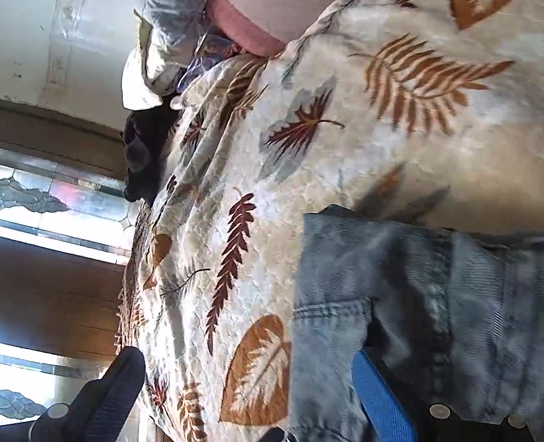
Q: 80 millimetres: is point column 480, row 223 farther than that from the camera? Return a boolean.
A: true
Q: I need to know which of point column 482, row 371 and point column 46, row 158 is farther from the camera. Answer in a sentence.
A: Comparing how far point column 482, row 371 and point column 46, row 158 are from the camera, the farther is point column 46, row 158.
Q: Compared with point column 248, row 286, is point column 158, row 126 farther from the camera? Return a boolean.
A: true
Q: Tell me the distance from the camera to point column 51, row 56. Use mm. Answer in a sentence.
A: The distance from the camera to point column 51, row 56 is 813 millimetres.
Q: what depth is point column 488, row 134 at
Use mm. Answer in a sentence.
A: Along the camera's viewing axis, point column 488, row 134 is 166 millimetres out.
Q: How far does point column 482, row 371 sit from point column 480, row 223, in mm? Answer in a sentence.
A: Measured point to point, point column 480, row 223 and point column 482, row 371 are 104 millimetres apart.
